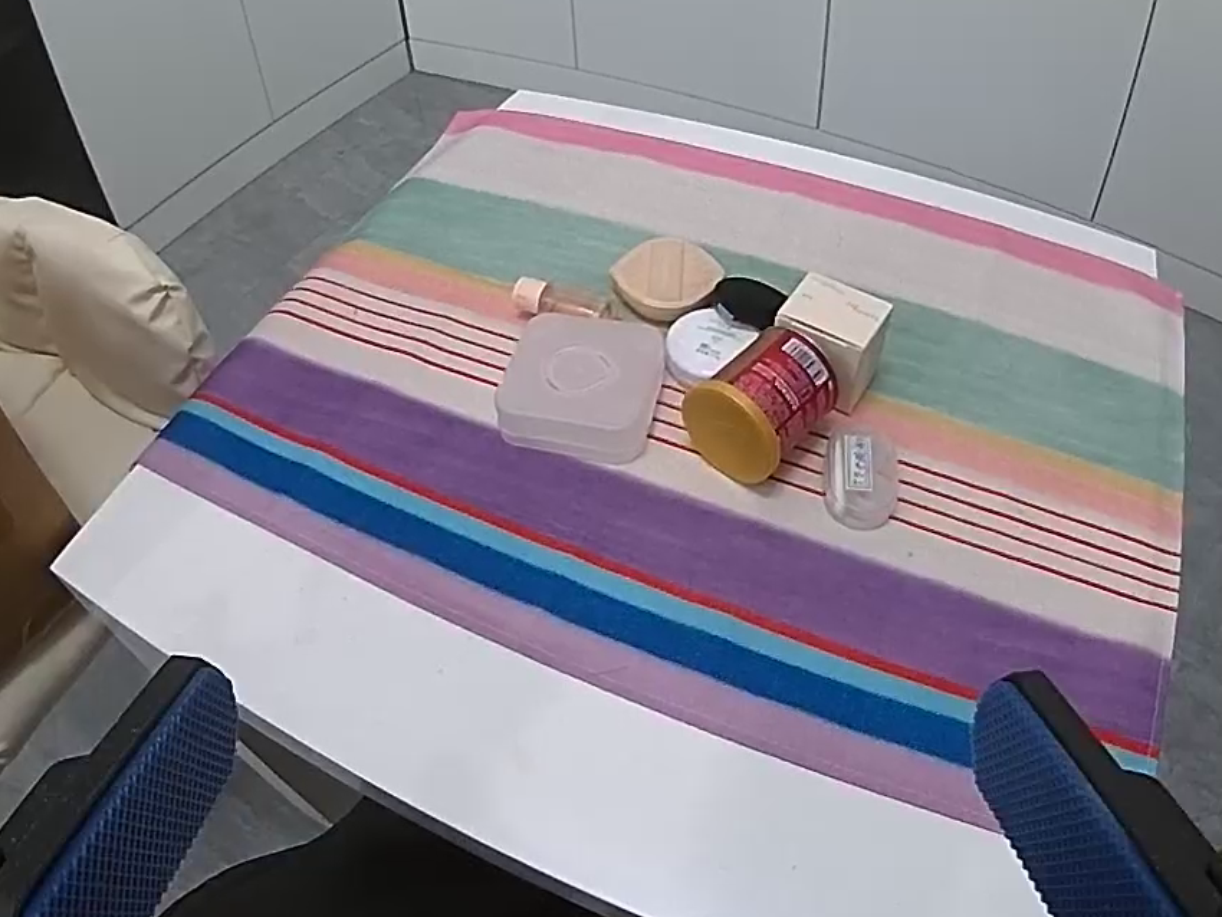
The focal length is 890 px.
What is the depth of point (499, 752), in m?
0.362
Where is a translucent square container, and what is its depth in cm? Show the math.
Pixel: (582, 383)
Endpoints: (508, 367), (655, 401)
Size in the image = √((655 - 508)² + (401 - 367)²) = 151 px
True size ≈ 8.3 cm
Depth = focal length · true size / size in the image = 890 · 8.3 / 151 = 48.9 cm
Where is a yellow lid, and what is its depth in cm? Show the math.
Pixel: (726, 427)
Endpoints: (690, 388), (768, 476)
Size in the image = √((768 - 690)² + (476 - 388)²) = 118 px
True size ≈ 5.8 cm
Depth = focal length · true size / size in the image = 890 · 5.8 / 118 = 43.7 cm
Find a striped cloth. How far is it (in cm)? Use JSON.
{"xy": [1030, 388], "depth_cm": 48.3}
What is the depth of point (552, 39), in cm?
154.8
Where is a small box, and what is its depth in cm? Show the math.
Pixel: (830, 311)
Endpoints: (778, 322), (877, 361)
Size in the image = √((877 - 778)² + (361 - 322)²) = 106 px
True size ≈ 5.7 cm
Depth = focal length · true size / size in the image = 890 · 5.7 / 106 = 47.9 cm
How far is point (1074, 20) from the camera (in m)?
1.008
